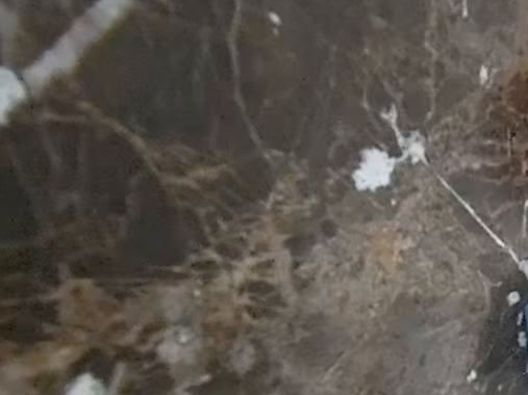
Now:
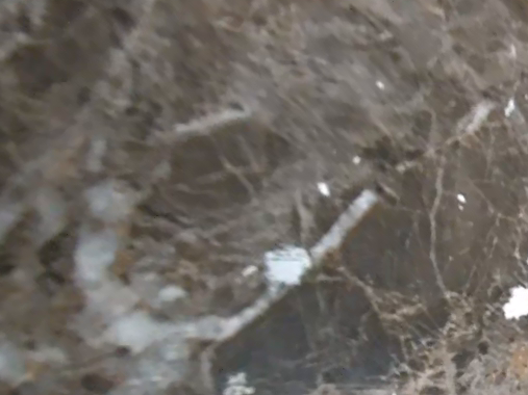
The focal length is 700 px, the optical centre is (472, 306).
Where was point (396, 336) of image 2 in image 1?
[191, 209]
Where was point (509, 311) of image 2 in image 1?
[362, 180]
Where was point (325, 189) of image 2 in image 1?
out of view
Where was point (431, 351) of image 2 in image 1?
[251, 232]
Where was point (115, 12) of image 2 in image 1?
out of view
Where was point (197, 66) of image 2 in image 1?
out of view
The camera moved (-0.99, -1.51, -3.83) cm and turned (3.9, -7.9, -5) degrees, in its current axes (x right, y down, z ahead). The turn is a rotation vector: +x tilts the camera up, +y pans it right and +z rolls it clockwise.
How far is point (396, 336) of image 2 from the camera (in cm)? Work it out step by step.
Same point in image 1: (191, 209)
Lens distortion: small, but non-square pixels can throw off triangulation
Estimated depth ≈ 14.8 cm
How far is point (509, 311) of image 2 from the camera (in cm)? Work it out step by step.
Same point in image 1: (362, 180)
Lens distortion: small, but non-square pixels can throw off triangulation
Estimated depth ≈ 17.1 cm
